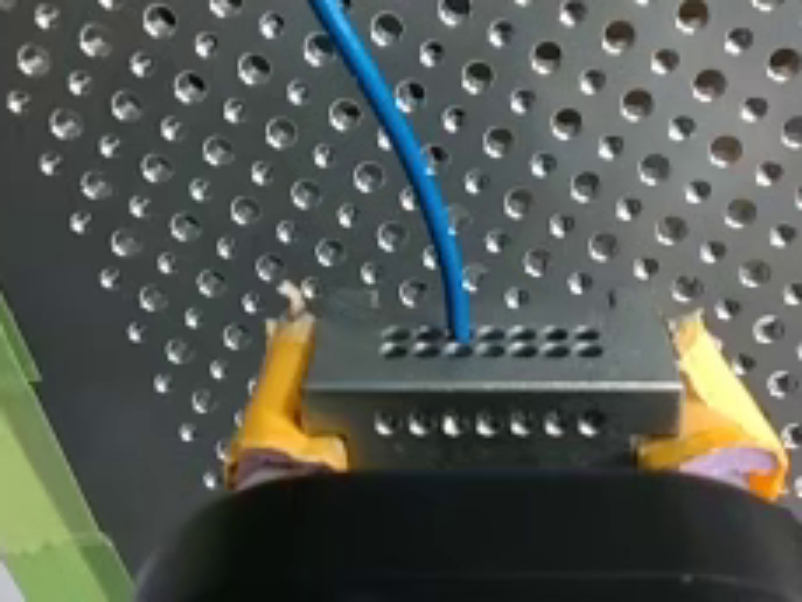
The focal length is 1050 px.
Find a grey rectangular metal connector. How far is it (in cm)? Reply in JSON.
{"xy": [537, 397], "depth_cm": 11.1}
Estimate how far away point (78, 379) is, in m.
0.347
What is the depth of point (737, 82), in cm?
28.8
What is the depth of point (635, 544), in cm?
8.0
